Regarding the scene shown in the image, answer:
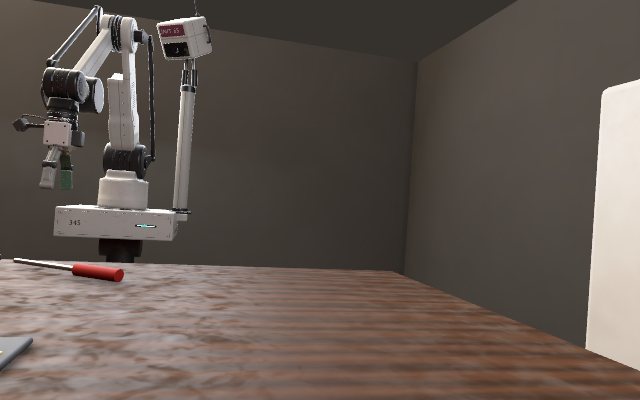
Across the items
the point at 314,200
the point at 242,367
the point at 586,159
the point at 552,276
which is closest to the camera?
the point at 242,367

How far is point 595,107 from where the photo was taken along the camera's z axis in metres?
1.546

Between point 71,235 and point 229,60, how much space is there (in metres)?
1.460

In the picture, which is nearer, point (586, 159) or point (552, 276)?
point (586, 159)

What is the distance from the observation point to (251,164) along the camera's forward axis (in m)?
2.637

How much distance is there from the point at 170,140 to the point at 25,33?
2.926 feet

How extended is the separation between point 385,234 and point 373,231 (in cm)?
8.4

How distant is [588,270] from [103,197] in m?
1.697

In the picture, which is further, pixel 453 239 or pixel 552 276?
pixel 453 239

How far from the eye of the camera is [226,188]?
260.3cm

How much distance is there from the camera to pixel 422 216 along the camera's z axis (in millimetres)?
2701

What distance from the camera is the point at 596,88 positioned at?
1.547 meters

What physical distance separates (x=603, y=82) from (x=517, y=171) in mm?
491

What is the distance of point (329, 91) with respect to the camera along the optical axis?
2.752 m

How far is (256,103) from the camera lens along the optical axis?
2.641 m

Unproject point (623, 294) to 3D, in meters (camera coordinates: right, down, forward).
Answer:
(0.619, 0.193, 0.918)

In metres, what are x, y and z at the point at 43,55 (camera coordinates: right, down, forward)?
(-1.450, -0.758, 2.359)

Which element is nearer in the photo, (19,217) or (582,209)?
(582,209)

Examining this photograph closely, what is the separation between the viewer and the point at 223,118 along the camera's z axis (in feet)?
8.512

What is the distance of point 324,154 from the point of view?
274.9 cm

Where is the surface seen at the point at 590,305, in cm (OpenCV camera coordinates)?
(59.7, 23.3, 99.3)

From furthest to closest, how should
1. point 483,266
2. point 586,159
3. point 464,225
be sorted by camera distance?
point 464,225, point 483,266, point 586,159

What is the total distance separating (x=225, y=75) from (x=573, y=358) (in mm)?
2397
